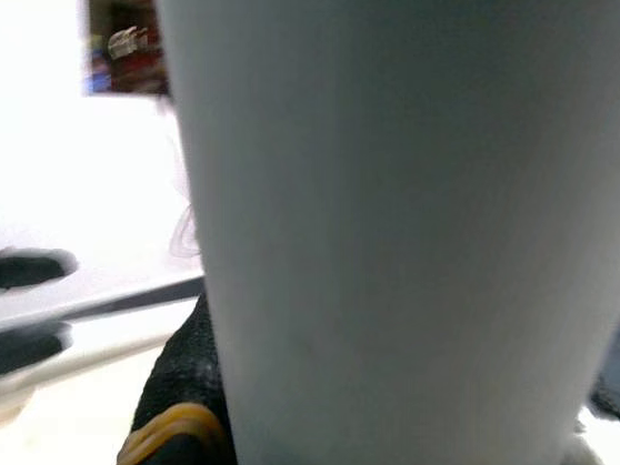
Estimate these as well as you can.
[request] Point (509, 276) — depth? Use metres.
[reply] 0.048 metres
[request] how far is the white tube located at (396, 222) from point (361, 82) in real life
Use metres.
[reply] 0.014 metres
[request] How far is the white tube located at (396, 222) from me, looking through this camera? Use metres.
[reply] 0.046 metres
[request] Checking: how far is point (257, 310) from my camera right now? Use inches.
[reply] 2.3 inches
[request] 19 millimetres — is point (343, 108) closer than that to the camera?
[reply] no
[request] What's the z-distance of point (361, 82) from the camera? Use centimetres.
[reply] 4.2 centimetres
